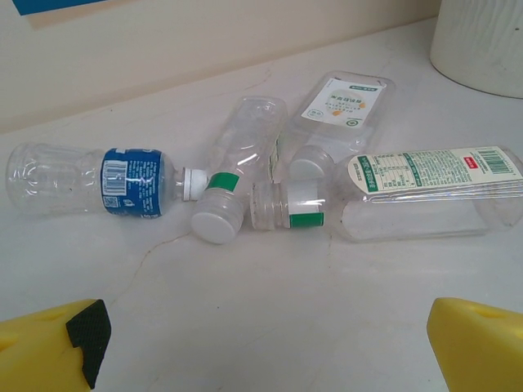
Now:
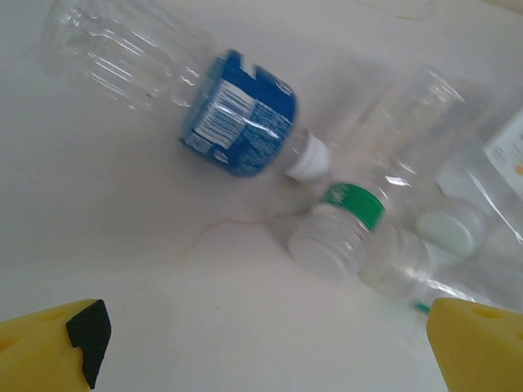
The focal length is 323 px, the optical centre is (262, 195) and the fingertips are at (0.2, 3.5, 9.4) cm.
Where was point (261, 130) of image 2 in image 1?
[139, 175]
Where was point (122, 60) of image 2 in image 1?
[48, 177]
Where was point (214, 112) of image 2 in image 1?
[106, 178]
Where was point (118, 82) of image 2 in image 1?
[50, 190]
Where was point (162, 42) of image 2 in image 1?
[65, 160]
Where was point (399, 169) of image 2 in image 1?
[243, 151]
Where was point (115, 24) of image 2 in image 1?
[38, 163]
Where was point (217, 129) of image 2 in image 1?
[113, 186]
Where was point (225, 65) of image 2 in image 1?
[106, 155]
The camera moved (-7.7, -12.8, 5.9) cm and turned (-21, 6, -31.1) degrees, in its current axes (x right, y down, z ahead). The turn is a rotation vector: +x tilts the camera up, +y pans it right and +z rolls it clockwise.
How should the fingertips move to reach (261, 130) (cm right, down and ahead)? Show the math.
Same point in image 1: (139, 175)
Lens distortion: small
Without the rotation = (139, 175) rotated by (21, -6, 31.1) degrees = (149, -37)
Shift in y = -37 - 130 = -167 px
Pixels from centre = -37 - 195 = -232 px
Depth = (focal length · move down - pixels from centre · move ahead) / shift = (323 · (-12.8) - (-232) · 5.9) / (-167) = (-4134.4 - (-1368.8)) / (-167) = -2765.6 / (-167) = 16.6 cm
Right of the camera = (x - centre x) · depth / focal length = (261 - 262) · 16.6 / 323 = -0.1 cm
Down from the camera = (y - centre y) · depth / focal length = (130 - 195) · 16.6 / 323 = -3.3 cm
From the fingertips = (right, down, depth) - fingertips = (-0.1, -3.3, 16.6) - (0.2, 3.5, 9.4) = (-0.3, -6.8, 7.2) cm
Between the fingers? no
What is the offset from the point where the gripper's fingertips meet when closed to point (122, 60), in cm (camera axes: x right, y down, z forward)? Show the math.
Same point in image 1: (48, 177)
Lens distortion: small
Without the rotation = (48, 177) rotated by (21, -6, 31.1) degrees = (41, -107)
Shift in y = -107 - 60 = -167 px
Pixels from centre = -107 - 195 = -302 px
Depth = (focal length · move down - pixels from centre · move ahead) / shift = (323 · (-12.8) - (-302) · 5.9) / (-167) = (-4134.4 - (-1781.8)) / (-167) = -2352.6 / (-167) = 14.1 cm
Right of the camera = (x - centre x) · depth / focal length = (122 - 262) · 14.1 / 323 = -6.1 cm
Down from the camera = (y - centre y) · depth / focal length = (60 - 195) · 14.1 / 323 = -5.9 cm
From the fingertips = (right, down, depth) - fingertips = (-6.1, -5.9, 14.1) - (0.2, 3.5, 9.4) = (-6.3, -9.4, 4.7) cm
Between the fingers? no
